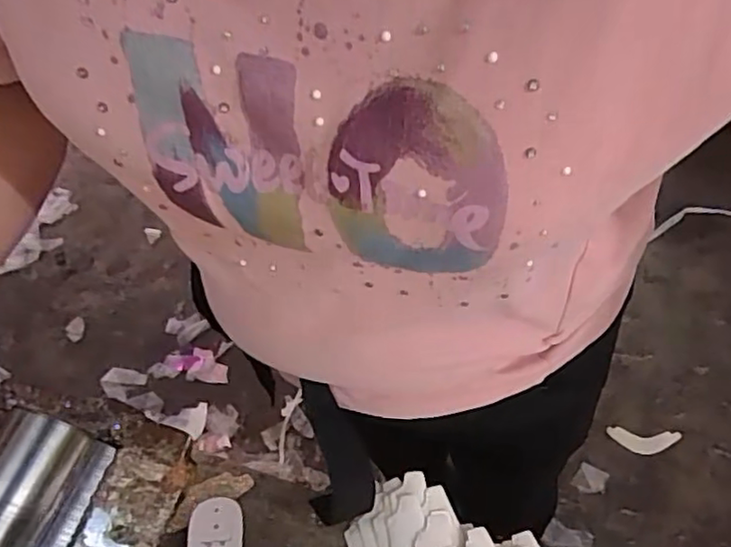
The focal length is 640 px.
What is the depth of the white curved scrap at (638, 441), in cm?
124.5
